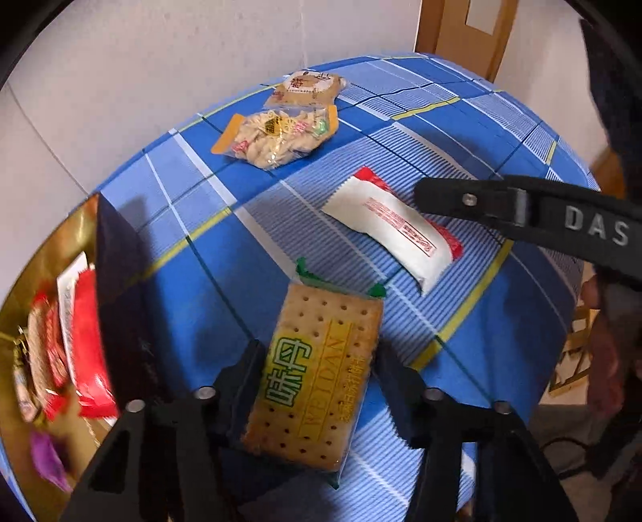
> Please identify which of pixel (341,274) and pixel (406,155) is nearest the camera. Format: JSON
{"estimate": "pixel (341,274)"}
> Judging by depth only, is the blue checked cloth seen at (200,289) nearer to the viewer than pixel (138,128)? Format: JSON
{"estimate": true}
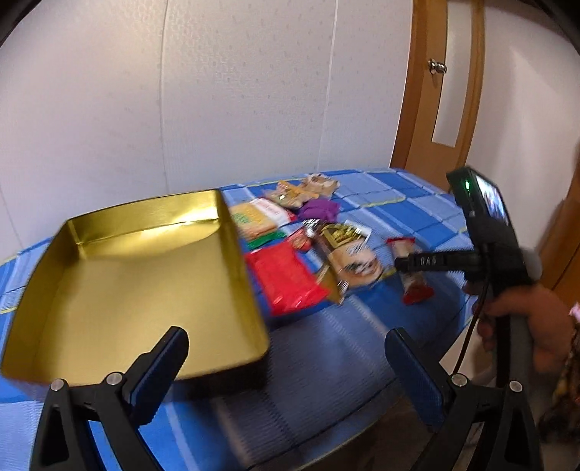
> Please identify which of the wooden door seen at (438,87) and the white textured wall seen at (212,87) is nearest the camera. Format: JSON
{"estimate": "white textured wall"}
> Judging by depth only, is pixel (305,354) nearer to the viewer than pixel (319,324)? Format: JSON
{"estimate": true}
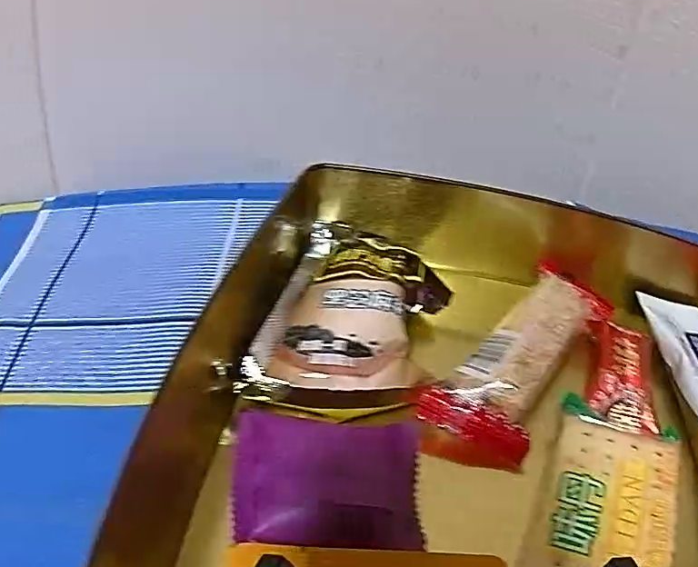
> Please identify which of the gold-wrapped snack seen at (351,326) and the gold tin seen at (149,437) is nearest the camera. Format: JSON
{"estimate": "gold tin"}
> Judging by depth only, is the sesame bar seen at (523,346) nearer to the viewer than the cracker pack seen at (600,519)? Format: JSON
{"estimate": false}
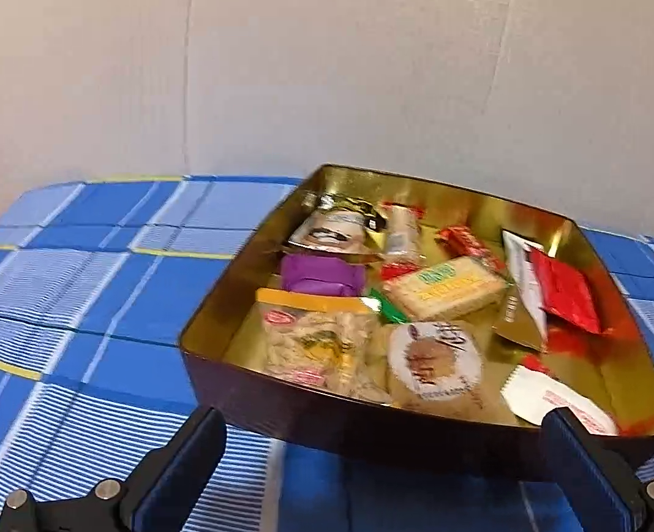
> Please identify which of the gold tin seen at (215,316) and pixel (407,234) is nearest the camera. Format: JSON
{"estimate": "gold tin seen at (215,316)"}
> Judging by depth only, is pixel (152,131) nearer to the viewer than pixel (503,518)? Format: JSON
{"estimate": false}
